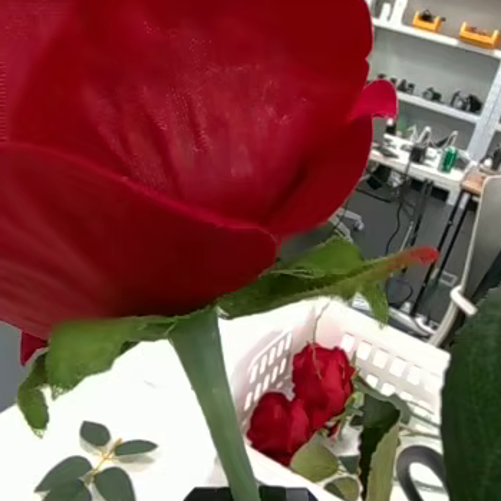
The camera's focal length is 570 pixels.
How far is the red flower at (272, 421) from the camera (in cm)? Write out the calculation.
Actual size ≈ 6.7 cm
Edges: (253, 410), (306, 441)
Size in pixels = sqrt((306 - 253)^2 + (441 - 410)^2) = 61 px
Distance from the camera = focal length * actual size / size in pixels = 570 * 6.7 / 61 = 62.6 cm
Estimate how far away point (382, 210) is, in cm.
424.1
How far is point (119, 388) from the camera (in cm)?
69.2
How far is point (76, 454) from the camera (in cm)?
57.9
